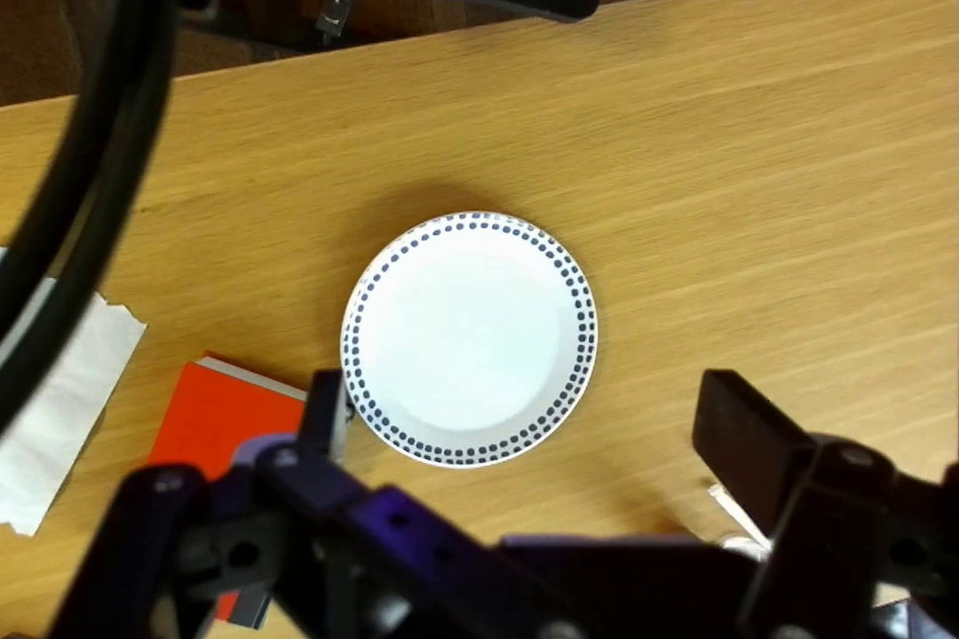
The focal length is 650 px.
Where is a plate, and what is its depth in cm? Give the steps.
Location: (467, 338)
Opposite edges: (341, 339), (596, 339)
Size in pixels = 596 - 341 = 255 px
Physical size ≈ 26.3 cm
Depth = focal length · physical size / size in pixels = 650 · 26.3 / 255 = 67.0 cm
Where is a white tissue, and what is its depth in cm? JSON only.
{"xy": [10, 489], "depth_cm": 62.3}
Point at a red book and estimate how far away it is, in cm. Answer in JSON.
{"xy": [231, 405], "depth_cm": 60.0}
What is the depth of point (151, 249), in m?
0.60
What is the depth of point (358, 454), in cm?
67.6
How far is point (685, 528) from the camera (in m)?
0.77
